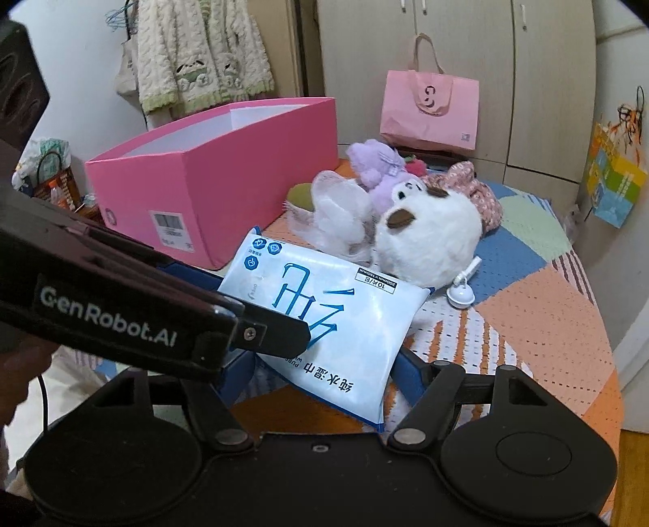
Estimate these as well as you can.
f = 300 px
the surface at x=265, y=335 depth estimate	11.2 centimeters
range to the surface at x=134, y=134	124.6 centimeters
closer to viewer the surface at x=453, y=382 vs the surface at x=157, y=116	The surface at x=453, y=382
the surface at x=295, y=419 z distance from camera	14.5 centimeters
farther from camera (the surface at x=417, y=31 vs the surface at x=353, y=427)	The surface at x=417, y=31
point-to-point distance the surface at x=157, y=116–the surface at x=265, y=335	107.0 centimeters
